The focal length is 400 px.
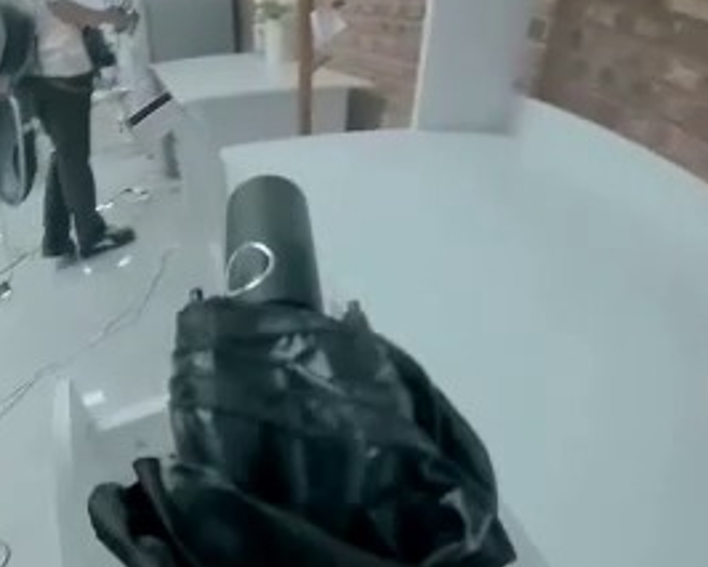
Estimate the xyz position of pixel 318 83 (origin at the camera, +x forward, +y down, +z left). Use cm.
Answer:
(128.3, -64.8, 10.3)

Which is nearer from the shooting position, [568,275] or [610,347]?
[610,347]

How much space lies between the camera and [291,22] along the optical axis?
1618mm

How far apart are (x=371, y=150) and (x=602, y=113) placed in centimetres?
47.6

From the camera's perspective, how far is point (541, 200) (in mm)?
558

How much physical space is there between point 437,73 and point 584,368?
616 millimetres

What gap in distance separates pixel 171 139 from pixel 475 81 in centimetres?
163.6

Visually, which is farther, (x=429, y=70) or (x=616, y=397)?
(x=429, y=70)

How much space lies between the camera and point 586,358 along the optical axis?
1.006 feet

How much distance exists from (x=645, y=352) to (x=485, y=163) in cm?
41.7

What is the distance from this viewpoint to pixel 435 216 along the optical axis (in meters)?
0.480

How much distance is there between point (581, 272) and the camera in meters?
0.412

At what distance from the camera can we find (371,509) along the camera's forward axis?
8.4 centimetres

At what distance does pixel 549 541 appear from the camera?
0.184 m

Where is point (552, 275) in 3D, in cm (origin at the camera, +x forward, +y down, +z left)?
(40.0, -1.3, -20.1)

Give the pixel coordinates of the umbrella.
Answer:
(307,437)

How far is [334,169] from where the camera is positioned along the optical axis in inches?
22.94

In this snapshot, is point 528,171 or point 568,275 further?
point 528,171
